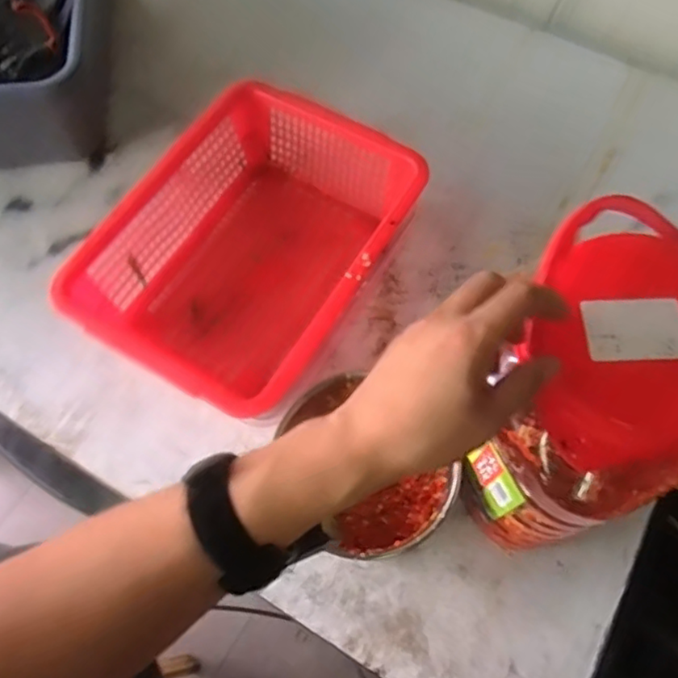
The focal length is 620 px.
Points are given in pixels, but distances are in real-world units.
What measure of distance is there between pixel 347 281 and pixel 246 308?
15.0cm

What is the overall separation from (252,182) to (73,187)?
23.3 cm

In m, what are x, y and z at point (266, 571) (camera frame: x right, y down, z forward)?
(-0.037, 0.120, 0.318)

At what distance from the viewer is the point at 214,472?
299mm

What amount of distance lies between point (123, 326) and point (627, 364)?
1.654 feet

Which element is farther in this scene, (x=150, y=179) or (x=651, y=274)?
(x=150, y=179)

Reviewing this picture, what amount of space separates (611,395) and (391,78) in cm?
72.5

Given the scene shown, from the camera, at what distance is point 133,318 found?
2.227 ft

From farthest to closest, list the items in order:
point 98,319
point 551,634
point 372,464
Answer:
point 98,319, point 551,634, point 372,464

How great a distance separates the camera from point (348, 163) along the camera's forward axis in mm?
734

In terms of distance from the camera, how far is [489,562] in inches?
22.59

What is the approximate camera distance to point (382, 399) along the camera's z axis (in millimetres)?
298

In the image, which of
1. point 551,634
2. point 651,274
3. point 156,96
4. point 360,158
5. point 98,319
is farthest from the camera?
point 156,96

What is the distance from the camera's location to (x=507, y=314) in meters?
0.309

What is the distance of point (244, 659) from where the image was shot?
4.153 feet

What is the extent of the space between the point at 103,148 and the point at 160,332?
312 mm

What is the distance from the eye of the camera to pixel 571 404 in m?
0.373

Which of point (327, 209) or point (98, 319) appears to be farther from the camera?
point (327, 209)

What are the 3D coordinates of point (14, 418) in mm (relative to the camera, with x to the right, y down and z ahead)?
(-336, 82, 639)

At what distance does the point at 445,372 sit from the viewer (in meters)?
0.301

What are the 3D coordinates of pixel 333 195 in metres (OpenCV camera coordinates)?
(-0.006, -0.177, 0.760)

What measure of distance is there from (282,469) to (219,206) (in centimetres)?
52.2

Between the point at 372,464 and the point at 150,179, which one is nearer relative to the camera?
the point at 372,464
